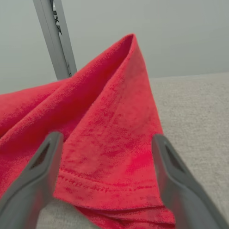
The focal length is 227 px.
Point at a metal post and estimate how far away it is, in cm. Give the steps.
Position in the image: (50, 20)
Opposite edges: (39, 22), (64, 16)
Apparent size = sqrt((64 - 39)^2 + (22 - 16)^2) = 26 px
Physical size: about 6.5 cm
Depth = focal length * physical size / apparent size = 227 * 6.5 / 26 = 56.8 cm
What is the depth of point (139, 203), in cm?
13.2
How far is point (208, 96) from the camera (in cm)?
26.1
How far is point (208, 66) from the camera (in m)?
0.575
